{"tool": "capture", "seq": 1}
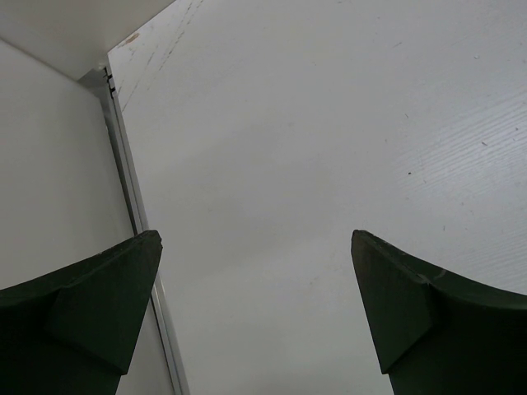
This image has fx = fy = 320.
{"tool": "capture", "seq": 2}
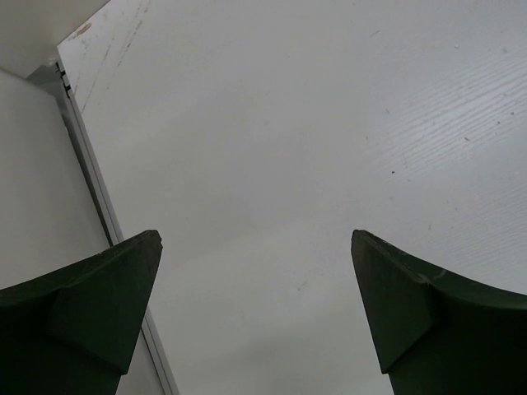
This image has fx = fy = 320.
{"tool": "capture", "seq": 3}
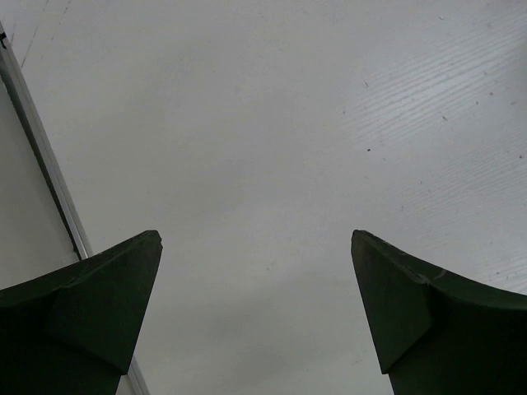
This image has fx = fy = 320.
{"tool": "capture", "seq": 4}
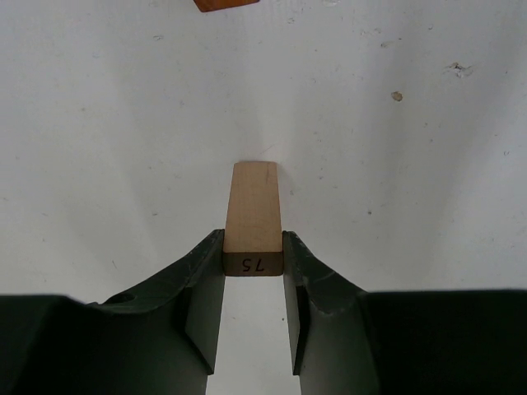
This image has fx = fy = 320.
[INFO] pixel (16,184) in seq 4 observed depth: 243mm
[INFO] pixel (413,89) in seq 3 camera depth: 306mm
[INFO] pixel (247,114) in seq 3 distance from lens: 344mm
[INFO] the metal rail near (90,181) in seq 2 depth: 533mm
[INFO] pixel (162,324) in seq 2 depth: 410mm
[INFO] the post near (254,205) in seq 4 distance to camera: 155mm
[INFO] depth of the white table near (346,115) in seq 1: 376mm
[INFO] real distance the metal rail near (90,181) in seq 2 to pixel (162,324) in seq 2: 277mm
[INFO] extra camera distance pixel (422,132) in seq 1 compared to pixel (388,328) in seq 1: 235mm
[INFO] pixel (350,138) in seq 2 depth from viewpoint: 345mm
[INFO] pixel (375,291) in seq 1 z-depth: 118mm
